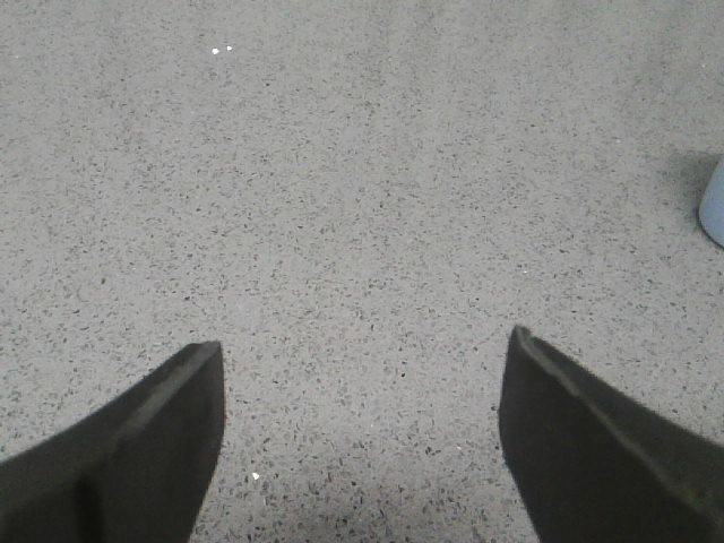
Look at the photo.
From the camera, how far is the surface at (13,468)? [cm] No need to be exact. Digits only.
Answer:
7
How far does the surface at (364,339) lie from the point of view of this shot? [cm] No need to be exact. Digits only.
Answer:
30
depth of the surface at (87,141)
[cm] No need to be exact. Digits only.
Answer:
38
